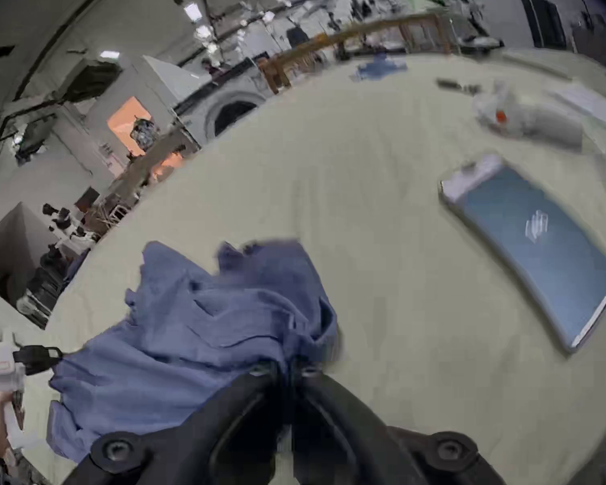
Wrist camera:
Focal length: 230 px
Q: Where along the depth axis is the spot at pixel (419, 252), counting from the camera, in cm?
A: 15 centimeters
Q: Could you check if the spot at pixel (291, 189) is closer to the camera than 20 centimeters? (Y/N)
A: N
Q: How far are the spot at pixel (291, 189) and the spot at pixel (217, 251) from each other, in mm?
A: 116 millimeters
